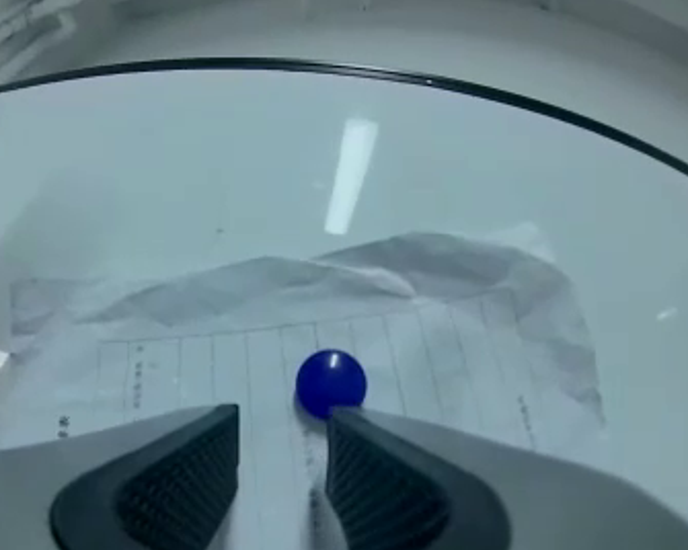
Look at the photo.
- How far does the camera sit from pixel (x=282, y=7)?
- The camera is 51.0 in from pixel (x=282, y=7).
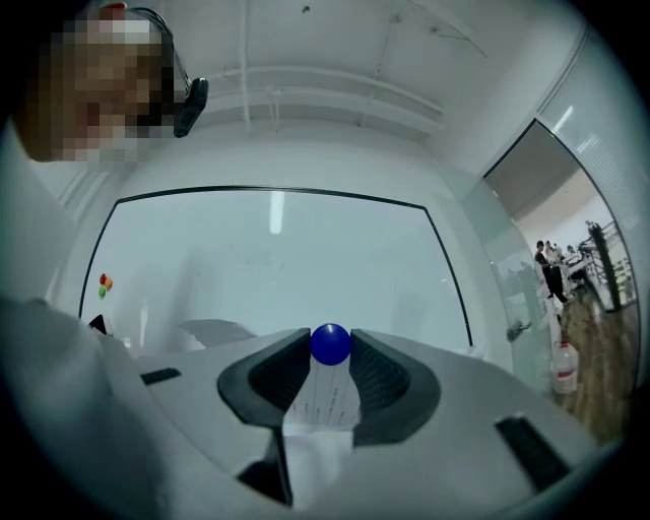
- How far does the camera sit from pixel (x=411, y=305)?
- The camera is 14.3 in from pixel (x=411, y=305).
